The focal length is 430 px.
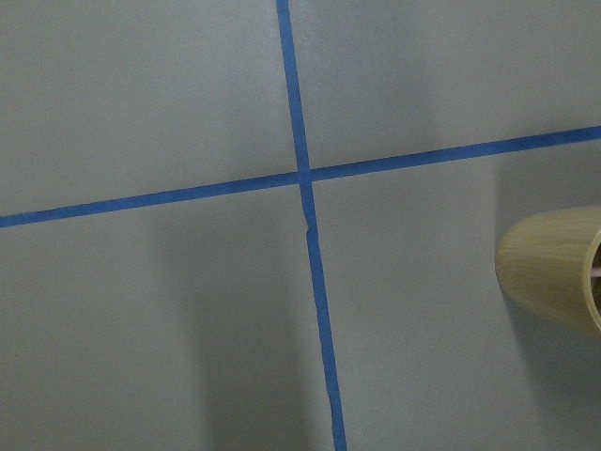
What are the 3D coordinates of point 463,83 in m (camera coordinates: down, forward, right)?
(-0.113, 0.347, 0.129)

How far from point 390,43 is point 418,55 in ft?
0.082

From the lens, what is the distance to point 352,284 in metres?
0.357

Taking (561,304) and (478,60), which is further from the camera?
(478,60)

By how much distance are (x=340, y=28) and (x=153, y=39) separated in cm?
15.9

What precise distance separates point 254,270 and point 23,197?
0.712 ft

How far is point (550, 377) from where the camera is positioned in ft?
1.123

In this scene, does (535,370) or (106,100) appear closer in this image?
(535,370)

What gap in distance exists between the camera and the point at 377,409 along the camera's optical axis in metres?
0.356

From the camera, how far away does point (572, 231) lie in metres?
0.244

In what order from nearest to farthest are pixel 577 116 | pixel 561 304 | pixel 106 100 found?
pixel 561 304 < pixel 577 116 < pixel 106 100

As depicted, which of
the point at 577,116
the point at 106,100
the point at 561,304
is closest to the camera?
the point at 561,304

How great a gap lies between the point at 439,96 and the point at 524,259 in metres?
0.145

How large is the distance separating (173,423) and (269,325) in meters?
0.121

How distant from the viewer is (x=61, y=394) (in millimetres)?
383

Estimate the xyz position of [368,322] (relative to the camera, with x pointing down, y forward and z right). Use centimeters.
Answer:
(8.1, 35.6, 5.5)

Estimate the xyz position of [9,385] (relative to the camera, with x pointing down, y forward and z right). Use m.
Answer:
(0.145, 0.387, -0.262)

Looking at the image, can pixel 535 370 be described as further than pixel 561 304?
Yes

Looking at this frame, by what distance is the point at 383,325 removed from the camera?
1.164 ft

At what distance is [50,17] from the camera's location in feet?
1.249

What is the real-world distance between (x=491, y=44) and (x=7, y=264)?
17.83 inches

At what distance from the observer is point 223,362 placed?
0.368 metres

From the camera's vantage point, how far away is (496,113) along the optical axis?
34.5cm
